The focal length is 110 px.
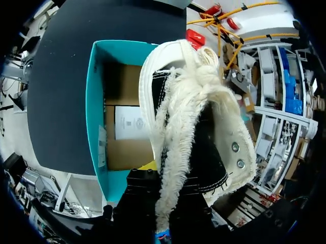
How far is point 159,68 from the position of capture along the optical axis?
97 mm

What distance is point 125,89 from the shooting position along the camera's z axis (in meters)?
0.320

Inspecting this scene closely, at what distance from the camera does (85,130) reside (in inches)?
11.63

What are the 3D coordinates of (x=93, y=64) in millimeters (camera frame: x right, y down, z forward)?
(-139, -113, 158)

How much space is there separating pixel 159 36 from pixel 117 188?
0.564 m

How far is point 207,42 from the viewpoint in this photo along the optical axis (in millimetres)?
1220

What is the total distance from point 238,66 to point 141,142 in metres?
2.196

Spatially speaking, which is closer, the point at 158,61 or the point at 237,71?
the point at 158,61

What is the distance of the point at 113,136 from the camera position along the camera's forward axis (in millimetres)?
336

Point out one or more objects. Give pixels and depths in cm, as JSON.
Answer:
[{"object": "white paper sheet", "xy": [128, 122], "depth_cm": 34.7}, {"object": "teal box", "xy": [94, 101], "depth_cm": 19.6}]

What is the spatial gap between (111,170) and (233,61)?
2.200 meters

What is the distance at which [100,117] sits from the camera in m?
0.257

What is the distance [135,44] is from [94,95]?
13.9 centimetres

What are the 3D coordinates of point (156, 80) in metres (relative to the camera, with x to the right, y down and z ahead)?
(-0.006, -0.038, 0.096)

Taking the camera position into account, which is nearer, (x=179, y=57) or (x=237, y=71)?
(x=179, y=57)

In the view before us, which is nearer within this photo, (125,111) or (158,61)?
(158,61)

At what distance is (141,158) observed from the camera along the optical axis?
1.271ft

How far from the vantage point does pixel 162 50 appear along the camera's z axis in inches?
3.86
